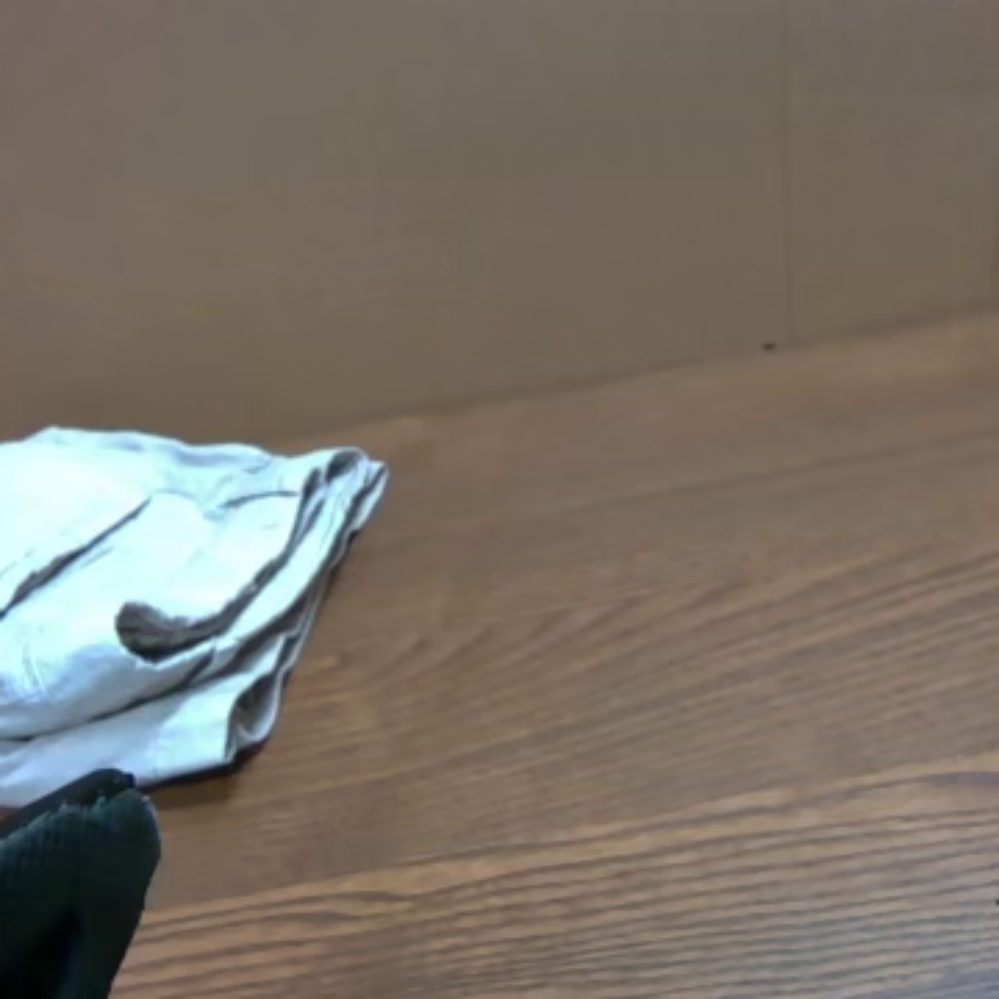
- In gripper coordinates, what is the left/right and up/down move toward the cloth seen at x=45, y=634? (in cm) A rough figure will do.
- 19 centimetres left, 11 centimetres down
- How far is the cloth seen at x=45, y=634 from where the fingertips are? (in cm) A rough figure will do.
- 30 centimetres
